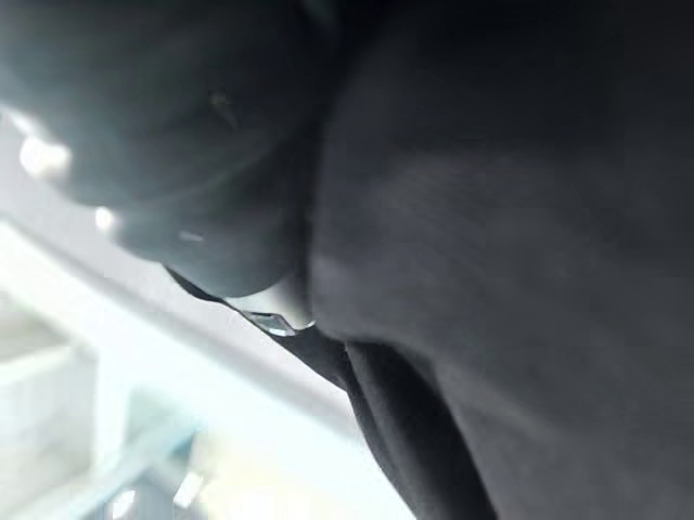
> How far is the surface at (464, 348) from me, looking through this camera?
Around 2.8 in
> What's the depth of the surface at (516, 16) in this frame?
Around 2.0 in
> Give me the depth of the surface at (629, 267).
Around 2.1 in
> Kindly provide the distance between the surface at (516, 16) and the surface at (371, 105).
Around 1.1 in
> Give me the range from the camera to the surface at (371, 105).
Around 2.7 in
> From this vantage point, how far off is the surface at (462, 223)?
Around 2.5 in
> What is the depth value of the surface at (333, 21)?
Around 2.5 in
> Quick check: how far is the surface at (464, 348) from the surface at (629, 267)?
Around 1.3 in
